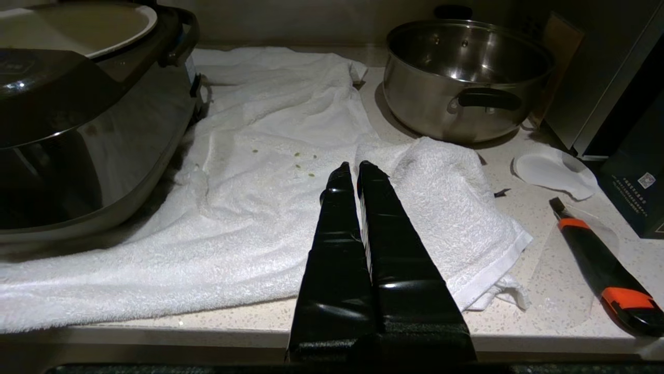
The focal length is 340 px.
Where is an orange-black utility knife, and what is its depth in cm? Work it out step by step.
Position in the image: (605, 270)
Edges: (588, 285), (617, 258)
Size in the image = √((617 - 588)² + (285 - 258)²) = 40 px
Actual size ≈ 4.3 cm
Depth = focal length × actual size / size in the image = 340 × 4.3 / 40 = 36.5 cm
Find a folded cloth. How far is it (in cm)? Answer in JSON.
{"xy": [456, 208], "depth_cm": 34.7}
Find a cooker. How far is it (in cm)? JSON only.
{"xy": [78, 135], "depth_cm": 27.3}
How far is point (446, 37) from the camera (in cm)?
60.4
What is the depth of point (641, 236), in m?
0.410
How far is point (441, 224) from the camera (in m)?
0.343
